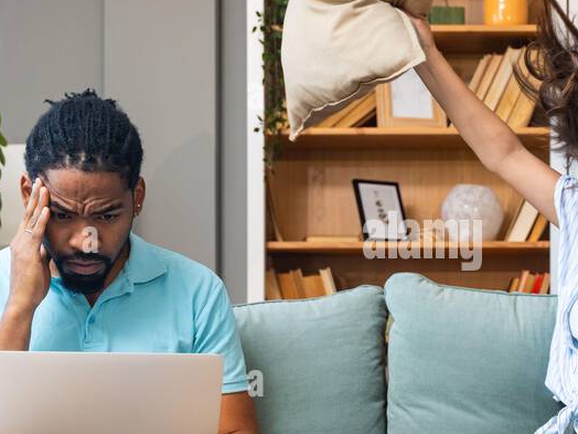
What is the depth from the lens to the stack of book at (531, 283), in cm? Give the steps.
Edges: (510, 281), (549, 284)
Actual size across the view ~ 12.7 cm
Size in pixels = sqrt((549 - 510)**2 + (284 - 281)**2) = 39 px
Focal length ~ 1260 px
Depth = focal length * actual size / size in pixels = 1260 * 12.7 / 39 = 410.3 cm
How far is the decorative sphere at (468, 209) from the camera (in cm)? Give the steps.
Edges: (440, 213), (504, 213)
Actual size across the view ~ 20.5 cm
Size in pixels = 504 - 440 = 64 px
Depth = focal length * actual size / size in pixels = 1260 * 20.5 / 64 = 403.6 cm
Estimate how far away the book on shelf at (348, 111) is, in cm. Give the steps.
Edges: (314, 127), (375, 90)
Actual size across the view ~ 23.2 cm
Size in pixels = sqrt((375 - 314)**2 + (127 - 90)**2) = 71 px
Depth = focal length * actual size / size in pixels = 1260 * 23.2 / 71 = 411.7 cm
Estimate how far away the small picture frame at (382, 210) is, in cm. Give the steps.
Edges: (379, 180), (379, 240)
Actual size across the view ~ 20.1 cm
Size in pixels = 240 - 180 = 60 px
Depth = focal length * actual size / size in pixels = 1260 * 20.1 / 60 = 422.1 cm
